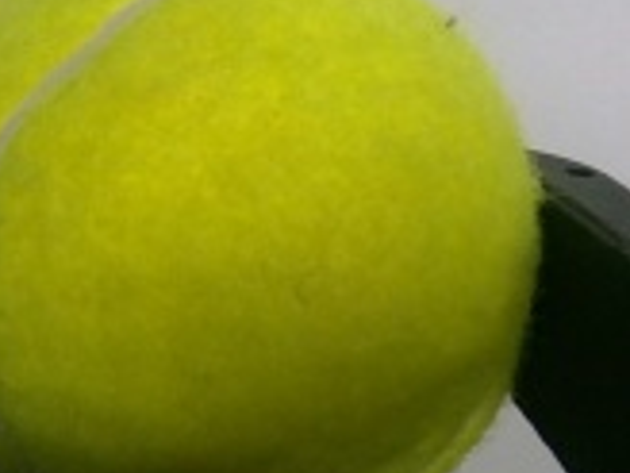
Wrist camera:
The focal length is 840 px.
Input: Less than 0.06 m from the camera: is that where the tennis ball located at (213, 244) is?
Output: No.
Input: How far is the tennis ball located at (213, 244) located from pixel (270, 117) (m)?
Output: 0.013 m.
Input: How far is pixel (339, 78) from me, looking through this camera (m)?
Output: 0.081 m.
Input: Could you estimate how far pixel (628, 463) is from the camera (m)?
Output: 0.089 m.
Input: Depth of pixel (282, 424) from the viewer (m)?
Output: 0.079 m.
